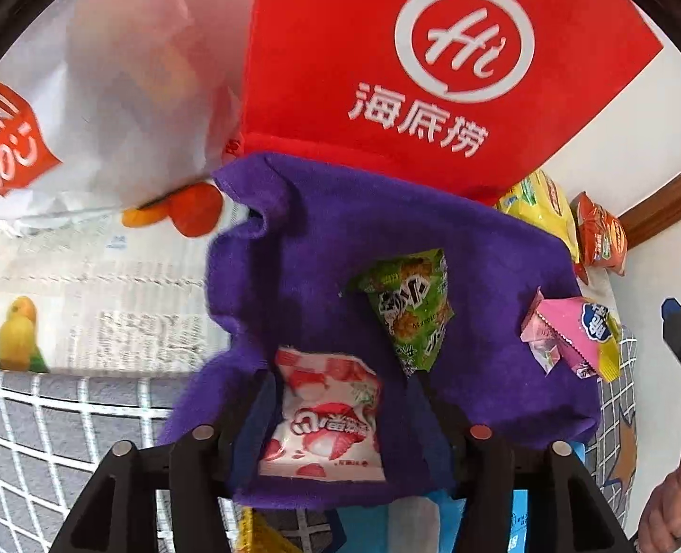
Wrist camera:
### Checking: how far is the yellow chip bag seen at (545, 209) from my camera right now in centimeters? No need to be exact. Write numbers in words.
twenty-seven centimetres

### The pink-and-yellow packet seen at (578, 337) and the white-and-red lychee packet seen at (323, 422): which is further from the camera?
the pink-and-yellow packet

### Quick one: depth of the green packet seen at (407, 304) in centimeters? No need to be exact. Write numbers in words.
fifteen centimetres

